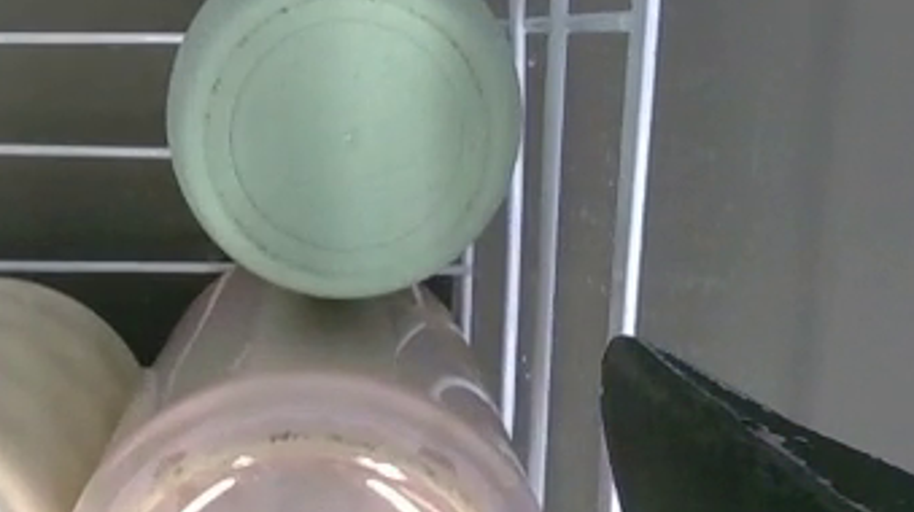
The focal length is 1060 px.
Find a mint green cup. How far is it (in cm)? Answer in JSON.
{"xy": [343, 101], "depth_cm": 16.4}
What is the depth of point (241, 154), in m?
0.17
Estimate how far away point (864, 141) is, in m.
0.28
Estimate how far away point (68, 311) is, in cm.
26.9
